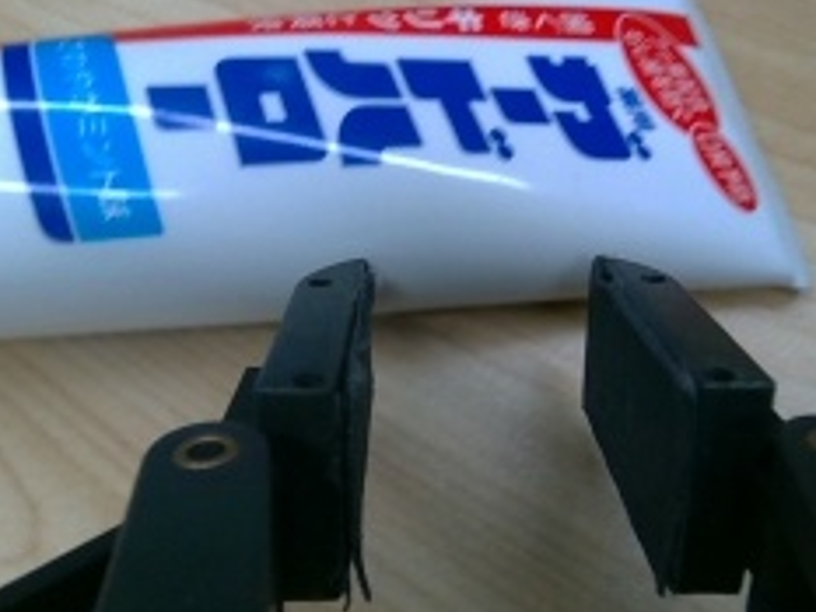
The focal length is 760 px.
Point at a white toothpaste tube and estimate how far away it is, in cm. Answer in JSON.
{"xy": [92, 183], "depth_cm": 10.5}
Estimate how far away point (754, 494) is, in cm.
7.1
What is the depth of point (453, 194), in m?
0.113
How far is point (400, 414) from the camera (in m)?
0.118
